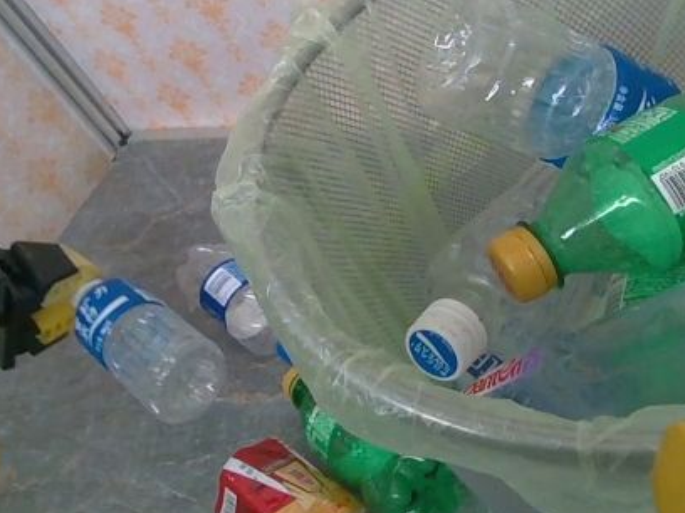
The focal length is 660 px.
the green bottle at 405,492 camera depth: 377 millimetres
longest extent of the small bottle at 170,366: 132 millimetres
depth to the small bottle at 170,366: 478 millimetres
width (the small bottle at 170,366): 63 millimetres
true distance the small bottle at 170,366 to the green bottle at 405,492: 194 millimetres
